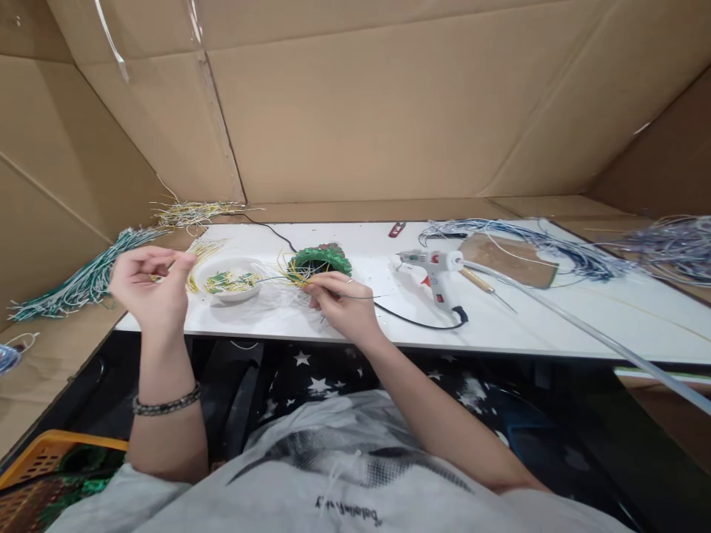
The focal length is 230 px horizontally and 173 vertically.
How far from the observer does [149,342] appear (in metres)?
0.189

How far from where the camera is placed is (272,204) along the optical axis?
71.7cm

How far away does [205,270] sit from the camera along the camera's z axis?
36.4cm

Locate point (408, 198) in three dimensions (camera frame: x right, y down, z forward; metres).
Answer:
(0.152, -0.280, 0.798)

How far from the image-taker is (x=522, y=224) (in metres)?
0.637

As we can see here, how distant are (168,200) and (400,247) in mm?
734

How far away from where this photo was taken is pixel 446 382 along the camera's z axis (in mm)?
485

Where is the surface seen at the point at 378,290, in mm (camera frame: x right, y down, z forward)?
(34, 52, 416)

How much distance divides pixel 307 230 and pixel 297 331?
0.356 m

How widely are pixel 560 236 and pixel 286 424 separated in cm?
68.2

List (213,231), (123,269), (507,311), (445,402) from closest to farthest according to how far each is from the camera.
(123,269) → (445,402) → (507,311) → (213,231)

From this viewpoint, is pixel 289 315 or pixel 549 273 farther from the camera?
pixel 549 273

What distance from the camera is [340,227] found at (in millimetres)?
599

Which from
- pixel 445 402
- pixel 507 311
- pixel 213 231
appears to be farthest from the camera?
pixel 213 231

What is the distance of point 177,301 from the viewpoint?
204 mm

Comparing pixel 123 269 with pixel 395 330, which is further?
pixel 395 330

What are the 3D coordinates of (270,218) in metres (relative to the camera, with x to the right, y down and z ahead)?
(-0.233, -0.180, 0.610)

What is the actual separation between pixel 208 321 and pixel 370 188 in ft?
2.222

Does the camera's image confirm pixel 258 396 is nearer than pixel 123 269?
No

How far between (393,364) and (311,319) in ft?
0.406

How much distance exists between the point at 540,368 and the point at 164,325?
3.727 ft

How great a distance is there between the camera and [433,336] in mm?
347

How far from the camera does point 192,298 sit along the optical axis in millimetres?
337
